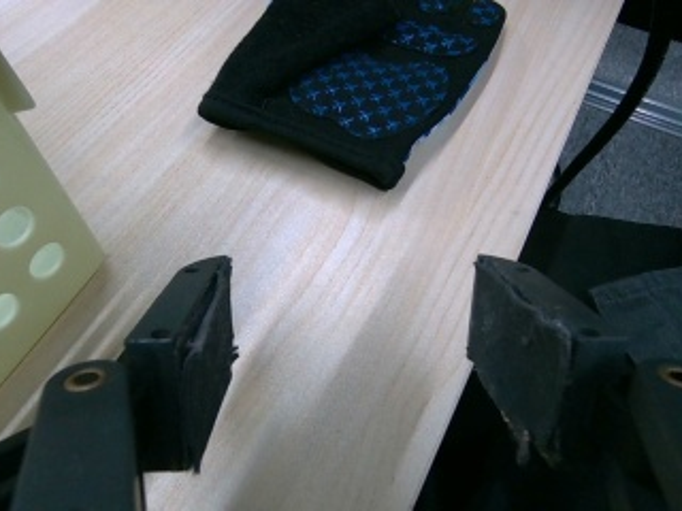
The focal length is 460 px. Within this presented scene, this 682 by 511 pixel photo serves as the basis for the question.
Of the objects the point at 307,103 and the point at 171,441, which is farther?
the point at 307,103

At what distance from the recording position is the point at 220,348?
0.088 metres

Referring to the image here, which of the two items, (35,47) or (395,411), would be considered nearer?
(395,411)

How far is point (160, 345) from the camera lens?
0.064 meters

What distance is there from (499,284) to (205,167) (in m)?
0.102

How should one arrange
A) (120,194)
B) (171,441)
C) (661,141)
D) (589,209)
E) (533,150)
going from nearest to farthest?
1. (171,441)
2. (120,194)
3. (533,150)
4. (589,209)
5. (661,141)

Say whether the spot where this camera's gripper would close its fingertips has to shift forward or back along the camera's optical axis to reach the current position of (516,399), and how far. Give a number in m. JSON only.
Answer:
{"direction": "back", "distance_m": 0.032}

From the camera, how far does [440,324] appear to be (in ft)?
0.424

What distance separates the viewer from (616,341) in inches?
2.67

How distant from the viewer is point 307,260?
13.6 cm

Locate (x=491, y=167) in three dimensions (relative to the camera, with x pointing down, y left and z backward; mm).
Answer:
(-30, -50, -158)

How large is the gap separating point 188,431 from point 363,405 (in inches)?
2.27

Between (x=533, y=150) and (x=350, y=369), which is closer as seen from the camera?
(x=350, y=369)

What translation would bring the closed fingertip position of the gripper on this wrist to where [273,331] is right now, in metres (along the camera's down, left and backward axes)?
(0.013, 0.022, -0.011)

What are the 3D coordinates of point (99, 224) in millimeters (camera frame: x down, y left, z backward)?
(-9, 74, -136)

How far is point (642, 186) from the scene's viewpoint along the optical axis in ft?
3.253

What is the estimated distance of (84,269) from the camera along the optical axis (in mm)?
121

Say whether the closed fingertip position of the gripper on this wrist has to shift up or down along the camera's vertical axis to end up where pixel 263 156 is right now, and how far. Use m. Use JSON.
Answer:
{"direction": "up", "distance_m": 0.041}

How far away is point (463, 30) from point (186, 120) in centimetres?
11.1

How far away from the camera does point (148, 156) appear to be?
0.150 meters

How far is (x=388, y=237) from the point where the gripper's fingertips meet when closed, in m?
0.033

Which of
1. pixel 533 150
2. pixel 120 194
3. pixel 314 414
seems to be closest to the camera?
pixel 314 414

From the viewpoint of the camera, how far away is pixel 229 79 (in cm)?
15.4

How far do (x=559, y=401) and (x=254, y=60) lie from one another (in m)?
0.139

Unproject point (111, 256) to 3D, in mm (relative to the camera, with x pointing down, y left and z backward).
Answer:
(0, 67, -131)

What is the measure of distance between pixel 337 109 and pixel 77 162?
88 mm

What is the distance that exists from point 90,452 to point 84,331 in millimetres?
81
